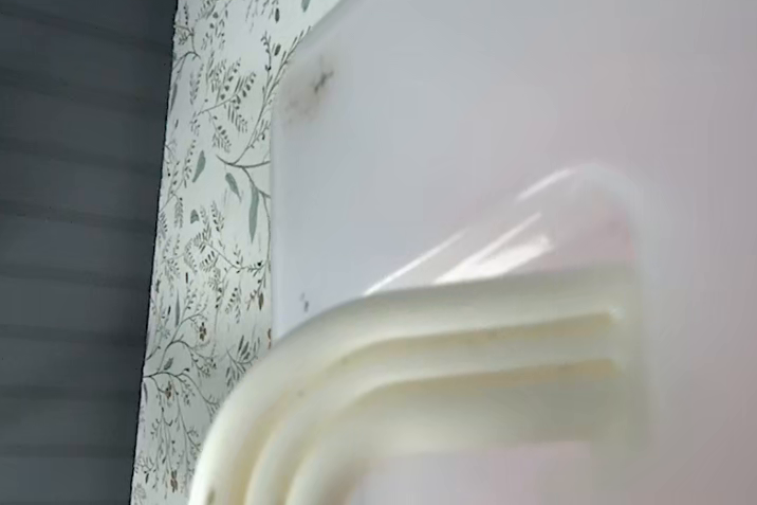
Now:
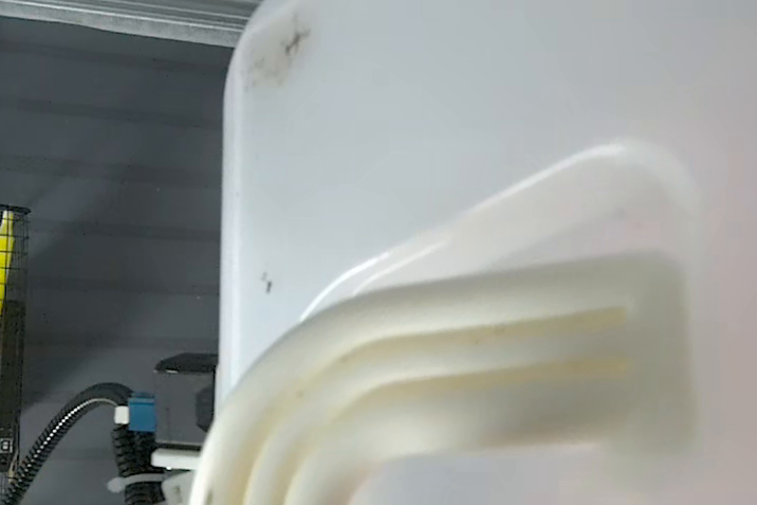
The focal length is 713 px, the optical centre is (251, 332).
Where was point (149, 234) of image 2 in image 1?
[7, 145]
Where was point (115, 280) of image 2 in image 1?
out of view
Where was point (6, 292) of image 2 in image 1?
out of view
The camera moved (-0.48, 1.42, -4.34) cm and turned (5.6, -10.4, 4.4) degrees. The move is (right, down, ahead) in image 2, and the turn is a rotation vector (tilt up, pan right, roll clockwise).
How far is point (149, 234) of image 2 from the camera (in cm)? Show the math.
In image 1: (7, 145)
Lens distortion: small, but non-square pixels can throw off triangulation
Depth by eye ≈ 77.5 cm
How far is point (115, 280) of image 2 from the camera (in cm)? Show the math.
In image 1: out of view, so can't triangulate
Depth by eye ≈ 76.6 cm
